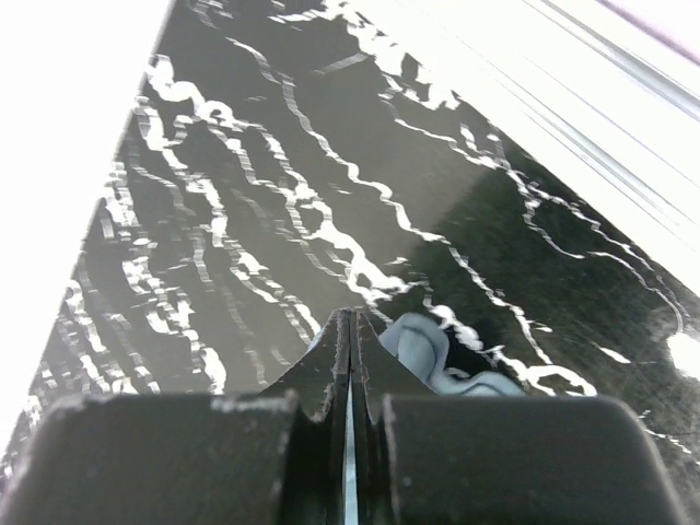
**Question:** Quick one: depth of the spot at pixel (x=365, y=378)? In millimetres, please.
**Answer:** about 88 mm

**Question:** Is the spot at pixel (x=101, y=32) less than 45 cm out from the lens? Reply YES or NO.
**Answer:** YES

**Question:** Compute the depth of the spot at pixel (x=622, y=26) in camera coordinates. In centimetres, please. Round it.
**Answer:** about 16 cm

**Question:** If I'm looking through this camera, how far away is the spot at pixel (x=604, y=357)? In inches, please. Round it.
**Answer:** about 7 in

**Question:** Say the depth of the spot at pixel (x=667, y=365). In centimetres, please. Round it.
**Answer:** about 16 cm

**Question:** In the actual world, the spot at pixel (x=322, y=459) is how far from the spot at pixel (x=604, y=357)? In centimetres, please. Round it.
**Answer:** about 16 cm

